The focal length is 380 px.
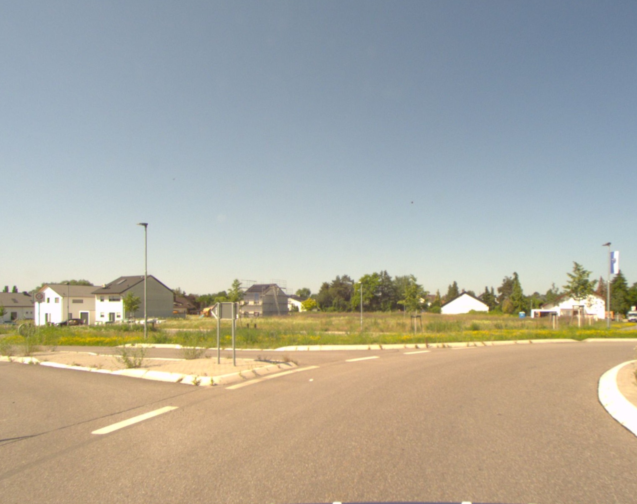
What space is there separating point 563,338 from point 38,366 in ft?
75.6

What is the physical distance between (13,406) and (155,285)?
2692 inches

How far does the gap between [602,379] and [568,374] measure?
2.70ft

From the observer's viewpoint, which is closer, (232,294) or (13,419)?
(13,419)

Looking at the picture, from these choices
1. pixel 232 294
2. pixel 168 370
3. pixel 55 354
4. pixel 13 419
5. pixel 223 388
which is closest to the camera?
pixel 13 419

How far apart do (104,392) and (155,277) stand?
223ft

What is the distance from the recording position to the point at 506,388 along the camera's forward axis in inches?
294

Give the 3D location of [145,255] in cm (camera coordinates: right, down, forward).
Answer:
(-951, 33, 2195)

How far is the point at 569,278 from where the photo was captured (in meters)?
24.1

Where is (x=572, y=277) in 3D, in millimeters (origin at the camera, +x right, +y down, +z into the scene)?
(16394, 1668, 23792)

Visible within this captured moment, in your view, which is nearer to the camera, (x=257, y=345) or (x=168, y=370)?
(x=168, y=370)

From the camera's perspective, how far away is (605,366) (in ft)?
35.1

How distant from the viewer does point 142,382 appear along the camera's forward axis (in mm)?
9139

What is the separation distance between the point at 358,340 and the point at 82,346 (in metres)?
15.7

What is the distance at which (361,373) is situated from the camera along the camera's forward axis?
32.7ft

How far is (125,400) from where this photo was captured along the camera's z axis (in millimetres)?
7402

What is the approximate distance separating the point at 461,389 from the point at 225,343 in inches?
507

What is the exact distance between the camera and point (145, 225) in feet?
72.5

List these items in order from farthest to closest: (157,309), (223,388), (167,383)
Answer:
(157,309)
(167,383)
(223,388)

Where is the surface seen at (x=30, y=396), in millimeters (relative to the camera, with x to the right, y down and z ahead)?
(-6089, 3062, 8053)

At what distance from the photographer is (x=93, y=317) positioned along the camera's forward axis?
70.9 meters

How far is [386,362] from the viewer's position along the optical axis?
1220 centimetres
